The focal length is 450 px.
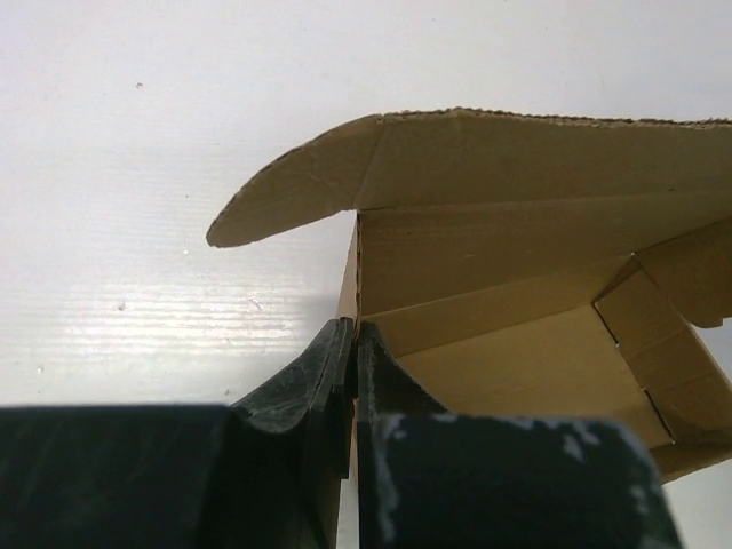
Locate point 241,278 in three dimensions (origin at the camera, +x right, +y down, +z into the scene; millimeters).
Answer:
(-67, 1, 243)

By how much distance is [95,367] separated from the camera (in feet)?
0.726

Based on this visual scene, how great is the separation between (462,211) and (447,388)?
14.5 cm

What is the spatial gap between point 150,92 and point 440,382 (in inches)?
9.06

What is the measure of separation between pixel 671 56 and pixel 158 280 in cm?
39.7

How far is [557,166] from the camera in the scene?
0.117m

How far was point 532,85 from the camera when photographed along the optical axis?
0.306m

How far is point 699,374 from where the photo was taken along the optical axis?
0.230 m

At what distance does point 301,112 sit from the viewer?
0.267m

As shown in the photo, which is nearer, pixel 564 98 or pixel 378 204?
pixel 378 204

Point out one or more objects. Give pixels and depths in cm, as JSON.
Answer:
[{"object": "box floor", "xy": [538, 366], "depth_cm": 25.9}]

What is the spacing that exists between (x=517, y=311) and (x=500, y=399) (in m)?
0.051

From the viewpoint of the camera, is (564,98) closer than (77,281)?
No

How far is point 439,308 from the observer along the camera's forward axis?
0.209 m

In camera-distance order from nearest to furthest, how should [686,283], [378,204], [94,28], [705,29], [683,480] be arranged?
[378,204] → [686,283] → [94,28] → [683,480] → [705,29]

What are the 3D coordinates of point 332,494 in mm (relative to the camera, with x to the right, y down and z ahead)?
(-6, 42, 85)

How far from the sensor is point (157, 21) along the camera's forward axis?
10.22 inches

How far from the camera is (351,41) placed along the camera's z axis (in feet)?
0.928
